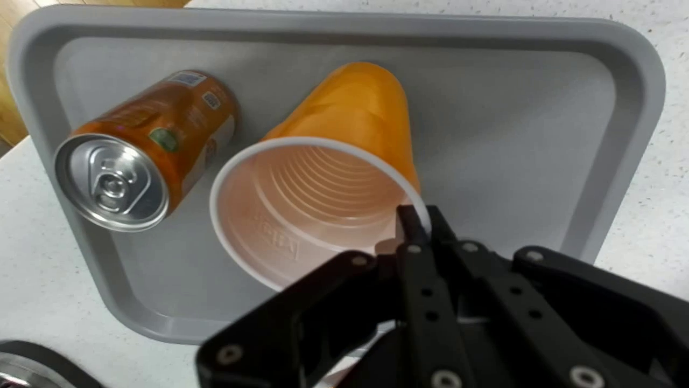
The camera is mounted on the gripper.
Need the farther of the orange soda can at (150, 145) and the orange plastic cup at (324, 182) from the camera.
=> The orange plastic cup, I'd say.
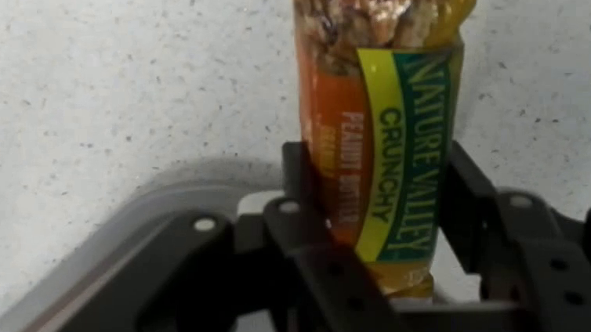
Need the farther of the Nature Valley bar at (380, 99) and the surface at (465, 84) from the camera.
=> The surface at (465, 84), I'd say.
